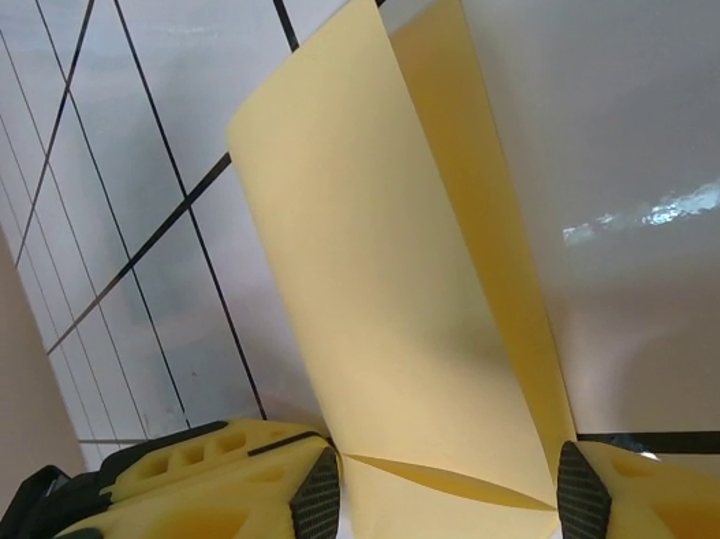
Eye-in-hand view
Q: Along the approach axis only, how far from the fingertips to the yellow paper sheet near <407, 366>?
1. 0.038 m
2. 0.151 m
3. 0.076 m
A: 1
